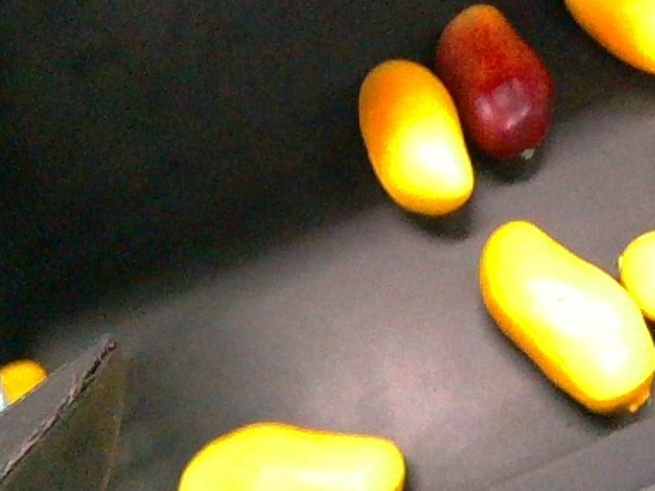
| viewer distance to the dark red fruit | 0.424 m |
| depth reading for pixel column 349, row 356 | 0.411 m |
